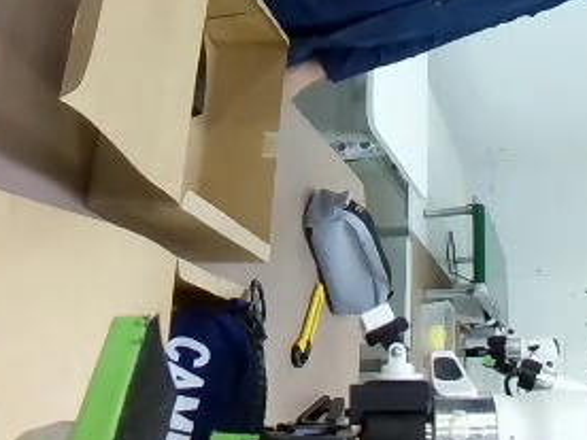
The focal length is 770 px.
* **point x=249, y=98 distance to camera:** 763 mm.
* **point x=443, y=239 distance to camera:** 2475 mm.
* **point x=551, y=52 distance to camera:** 3244 mm.
